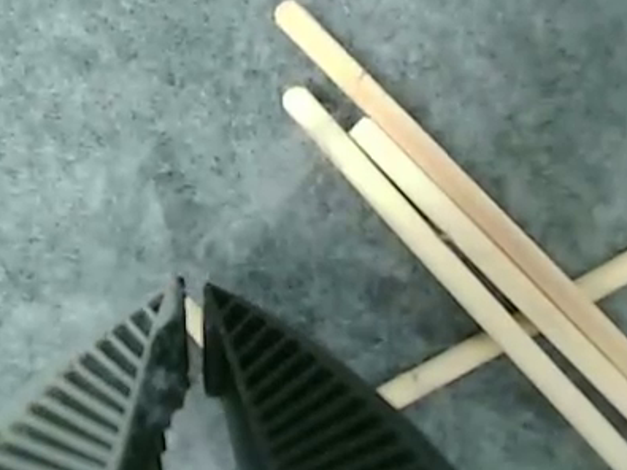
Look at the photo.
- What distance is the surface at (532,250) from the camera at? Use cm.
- Around 14.1 centimetres
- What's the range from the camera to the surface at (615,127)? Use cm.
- Around 14.8 centimetres
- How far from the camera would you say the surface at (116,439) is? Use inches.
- Around 3.5 inches
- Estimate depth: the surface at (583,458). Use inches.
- Around 6.0 inches
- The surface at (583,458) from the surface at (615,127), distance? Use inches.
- Around 2.7 inches
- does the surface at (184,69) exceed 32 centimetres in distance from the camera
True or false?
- False
